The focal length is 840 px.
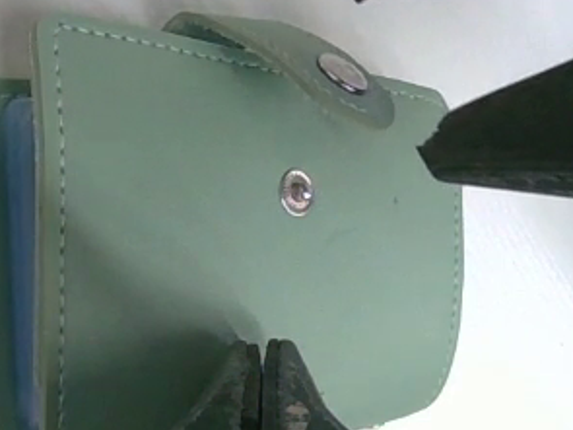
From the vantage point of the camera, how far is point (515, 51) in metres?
0.25

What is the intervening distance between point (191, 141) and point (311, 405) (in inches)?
2.09

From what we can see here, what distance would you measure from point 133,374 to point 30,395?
1.9 centimetres

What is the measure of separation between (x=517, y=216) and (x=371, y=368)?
98 mm

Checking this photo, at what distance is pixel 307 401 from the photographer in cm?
10.9

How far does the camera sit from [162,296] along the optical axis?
0.443 feet

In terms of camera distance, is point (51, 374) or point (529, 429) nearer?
point (51, 374)

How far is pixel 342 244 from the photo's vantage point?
0.16 m

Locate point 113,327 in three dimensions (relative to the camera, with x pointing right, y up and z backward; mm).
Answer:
(-27, -18, -129)

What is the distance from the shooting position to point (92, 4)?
0.15 meters

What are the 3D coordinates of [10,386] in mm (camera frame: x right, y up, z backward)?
(-45, -28, -135)

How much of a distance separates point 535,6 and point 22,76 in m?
0.18

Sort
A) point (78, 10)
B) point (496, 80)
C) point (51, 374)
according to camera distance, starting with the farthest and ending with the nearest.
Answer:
point (496, 80) → point (78, 10) → point (51, 374)

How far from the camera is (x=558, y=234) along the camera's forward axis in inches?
10.41

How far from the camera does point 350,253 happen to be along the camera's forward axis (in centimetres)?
16.6

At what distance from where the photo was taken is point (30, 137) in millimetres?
137

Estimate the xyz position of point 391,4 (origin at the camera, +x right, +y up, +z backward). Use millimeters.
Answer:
(26, 53, -215)

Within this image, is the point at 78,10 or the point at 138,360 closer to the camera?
the point at 138,360

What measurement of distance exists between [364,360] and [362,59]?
0.08 meters

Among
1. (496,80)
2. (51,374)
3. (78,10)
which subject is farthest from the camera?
(496,80)

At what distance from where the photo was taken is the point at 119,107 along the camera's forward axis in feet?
0.43

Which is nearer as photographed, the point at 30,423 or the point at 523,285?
the point at 30,423
